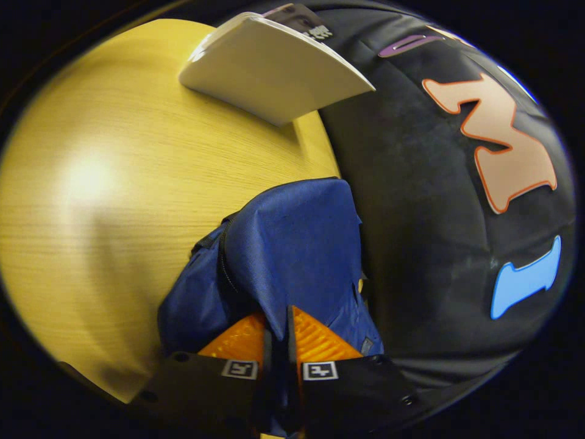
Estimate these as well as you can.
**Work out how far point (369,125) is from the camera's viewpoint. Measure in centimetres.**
42.8 cm.

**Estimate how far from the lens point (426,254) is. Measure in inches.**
13.8 in.

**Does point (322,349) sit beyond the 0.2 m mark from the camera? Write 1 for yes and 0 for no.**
0

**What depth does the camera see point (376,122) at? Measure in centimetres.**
41.2 cm.

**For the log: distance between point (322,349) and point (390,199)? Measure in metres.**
0.423 m.

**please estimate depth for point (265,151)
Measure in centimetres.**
25.5 cm.

